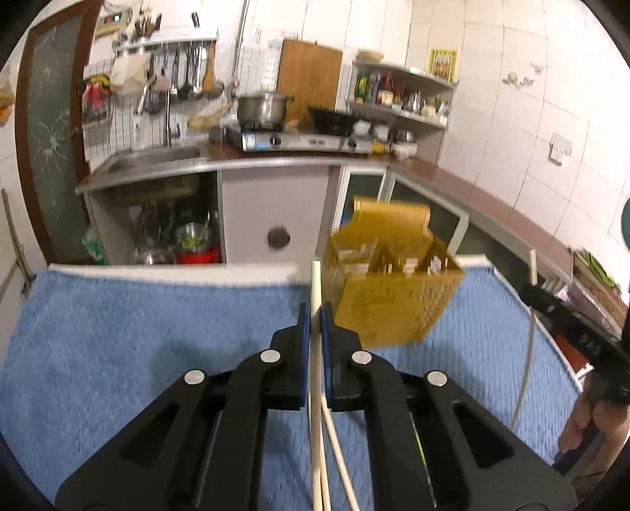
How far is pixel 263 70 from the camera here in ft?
3.73

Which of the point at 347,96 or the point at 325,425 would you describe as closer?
the point at 325,425

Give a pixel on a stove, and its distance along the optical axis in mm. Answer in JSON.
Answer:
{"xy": [295, 142], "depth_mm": 1013}

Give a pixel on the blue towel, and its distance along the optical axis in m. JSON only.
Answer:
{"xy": [118, 338], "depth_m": 0.222}

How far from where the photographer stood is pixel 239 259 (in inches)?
47.69

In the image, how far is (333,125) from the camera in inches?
46.69

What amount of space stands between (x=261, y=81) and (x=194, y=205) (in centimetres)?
85.6

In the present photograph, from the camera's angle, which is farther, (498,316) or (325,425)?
(498,316)

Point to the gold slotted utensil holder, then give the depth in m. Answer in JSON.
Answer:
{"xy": [390, 287], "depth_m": 0.219}

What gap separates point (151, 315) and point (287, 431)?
22.8 centimetres

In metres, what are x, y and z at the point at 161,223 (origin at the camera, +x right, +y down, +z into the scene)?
(-0.843, -0.150, 1.140)

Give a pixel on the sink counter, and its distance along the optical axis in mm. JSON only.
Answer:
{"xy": [159, 168], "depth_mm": 744}

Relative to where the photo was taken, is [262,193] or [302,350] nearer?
[302,350]

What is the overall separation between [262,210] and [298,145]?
0.35 metres

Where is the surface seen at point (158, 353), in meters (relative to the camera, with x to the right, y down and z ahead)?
(-0.186, 0.123, 0.226)

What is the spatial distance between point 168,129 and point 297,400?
137.0 centimetres

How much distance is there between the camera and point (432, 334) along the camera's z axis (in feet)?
1.04

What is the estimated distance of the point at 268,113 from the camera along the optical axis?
984mm

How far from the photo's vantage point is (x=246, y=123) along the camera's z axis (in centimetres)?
100.4

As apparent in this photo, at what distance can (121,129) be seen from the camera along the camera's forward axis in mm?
919

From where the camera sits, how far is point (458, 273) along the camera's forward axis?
0.23m

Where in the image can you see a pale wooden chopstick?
[316,283]
